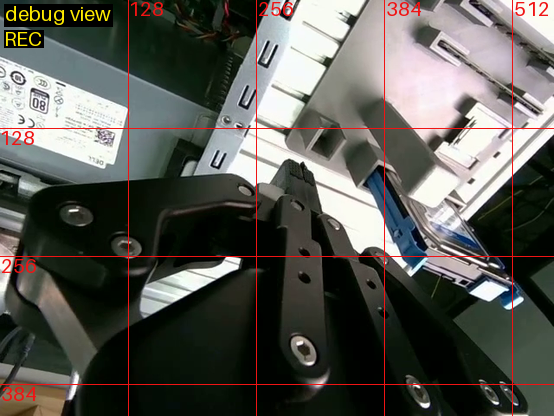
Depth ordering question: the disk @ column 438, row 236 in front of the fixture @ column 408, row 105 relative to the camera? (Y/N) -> Y
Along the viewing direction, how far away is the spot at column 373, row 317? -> ~8.1 cm
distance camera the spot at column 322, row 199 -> ~41.9 cm
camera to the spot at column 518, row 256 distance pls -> ~163.9 cm
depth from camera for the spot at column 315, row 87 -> ~33.6 cm
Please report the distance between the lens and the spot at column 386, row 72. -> ~32.7 cm
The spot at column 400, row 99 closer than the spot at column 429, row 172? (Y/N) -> N
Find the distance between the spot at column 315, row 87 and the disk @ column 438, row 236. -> ~17.9 cm
